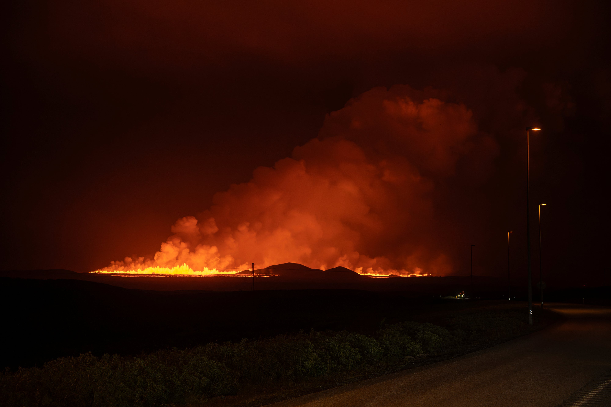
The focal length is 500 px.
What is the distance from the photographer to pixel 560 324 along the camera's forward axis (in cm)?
3194

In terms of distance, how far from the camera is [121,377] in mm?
11070

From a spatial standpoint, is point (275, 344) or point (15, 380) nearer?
point (15, 380)

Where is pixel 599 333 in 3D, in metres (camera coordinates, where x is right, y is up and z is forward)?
(15.18, -6.70, 26.03)

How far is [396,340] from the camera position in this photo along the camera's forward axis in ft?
63.8

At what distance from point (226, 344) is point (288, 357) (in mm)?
1977

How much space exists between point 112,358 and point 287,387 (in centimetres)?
687

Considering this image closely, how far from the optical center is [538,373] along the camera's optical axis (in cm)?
1391

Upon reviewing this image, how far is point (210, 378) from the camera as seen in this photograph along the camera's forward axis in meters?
12.7

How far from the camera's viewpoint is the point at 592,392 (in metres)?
11.3

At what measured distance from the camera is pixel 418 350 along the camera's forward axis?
19.1 meters

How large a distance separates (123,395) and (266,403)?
9.82 feet

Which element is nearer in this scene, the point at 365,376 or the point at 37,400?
the point at 37,400

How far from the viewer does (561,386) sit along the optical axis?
1205cm

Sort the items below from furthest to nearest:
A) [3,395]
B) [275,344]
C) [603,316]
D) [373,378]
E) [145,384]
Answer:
[603,316] > [275,344] > [373,378] > [145,384] > [3,395]

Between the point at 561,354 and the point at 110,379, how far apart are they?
49.7ft

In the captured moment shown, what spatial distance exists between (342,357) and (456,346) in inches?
299

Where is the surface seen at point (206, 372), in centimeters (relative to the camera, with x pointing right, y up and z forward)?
(-248, -426, 1268)

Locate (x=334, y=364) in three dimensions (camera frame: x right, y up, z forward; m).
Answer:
(0.88, -4.97, 15.53)

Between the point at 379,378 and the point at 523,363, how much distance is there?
5.32 m

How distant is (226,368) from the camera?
1334 cm

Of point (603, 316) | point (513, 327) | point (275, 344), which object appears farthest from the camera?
point (603, 316)

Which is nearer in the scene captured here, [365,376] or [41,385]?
[41,385]
